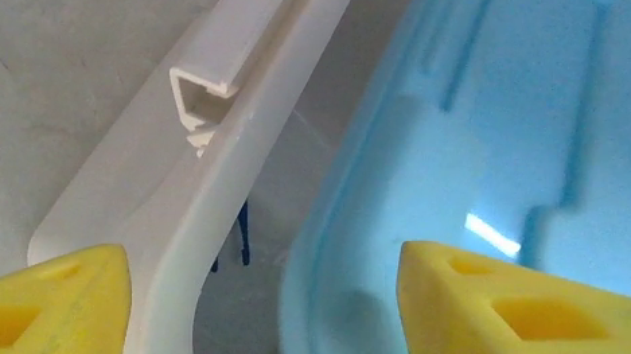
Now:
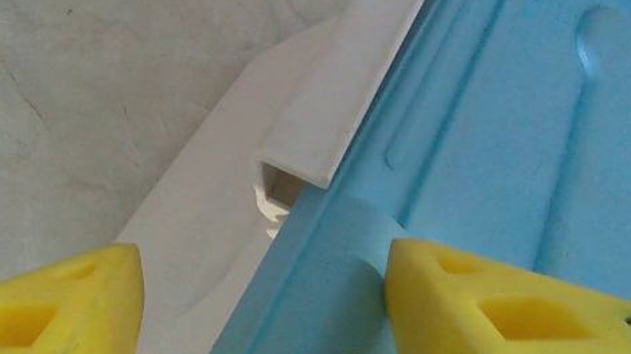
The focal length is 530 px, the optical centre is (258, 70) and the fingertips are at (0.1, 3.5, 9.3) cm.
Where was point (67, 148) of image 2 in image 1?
[32, 96]
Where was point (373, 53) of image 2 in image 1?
out of view
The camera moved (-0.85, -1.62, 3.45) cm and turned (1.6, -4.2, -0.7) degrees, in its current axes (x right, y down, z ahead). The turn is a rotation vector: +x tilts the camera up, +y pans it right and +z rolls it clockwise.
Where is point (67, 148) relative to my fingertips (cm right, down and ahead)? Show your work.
Match in image 1: (32, 96)
Lens distortion: small
Without the rotation = (32, 96) rotated by (-1.6, 4.2, 0.7) degrees = (76, 107)
Disparity in y = 107 - 148 = -41 px
Pixels from centre = 107 - 70 = 37 px
Depth = (focal length · move down - pixels from centre · move ahead) / disparity = (530 · (-1.62) - 37 · 3.45) / (-41) = (-858.6 - 127.65) / (-41) = -986.25 / (-41) = 24.1 cm
Right of the camera = (x - centre x) · depth / focal length = (67 - 258) · 24.1 / 530 = -8.7 cm
Down from the camera = (y - centre y) · depth / focal length = (148 - 70) · 24.1 / 530 = 3.5 cm
From the fingertips = (right, down, depth) - fingertips = (-8.7, 3.5, 24.1) - (0.1, 3.5, 9.3) = (-8.8, 0.0, 14.8) cm
Is that point where the fingertips would close? no
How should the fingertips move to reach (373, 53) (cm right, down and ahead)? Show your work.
Match in image 1: out of view, so can't triangulate
Depth by eye ≈ 11.8 cm
Right of the camera = (x - centre x) · depth / focal length = (373 - 258) · 11.8 / 530 = 2.6 cm
Down from the camera = (y - centre y) · depth / focal length = (53 - 70) · 11.8 / 530 = -0.4 cm
From the fingertips = (right, down, depth) - fingertips = (2.6, -0.4, 11.8) - (0.1, 3.5, 9.3) = (2.5, -3.9, 2.5) cm
Is that point where the fingertips would close? no
